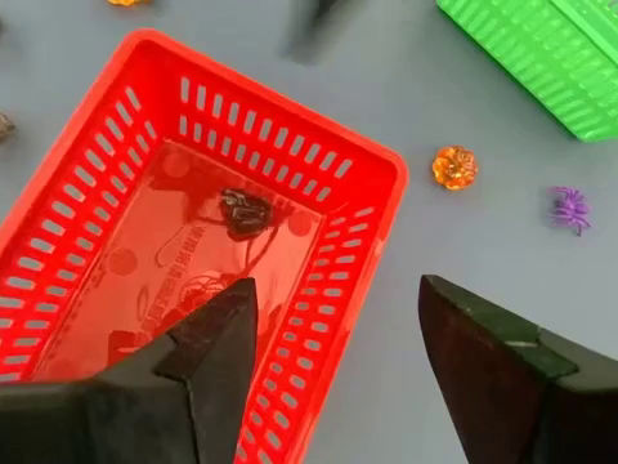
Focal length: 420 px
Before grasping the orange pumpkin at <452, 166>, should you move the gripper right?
Yes
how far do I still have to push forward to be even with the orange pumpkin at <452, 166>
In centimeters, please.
12.4 cm
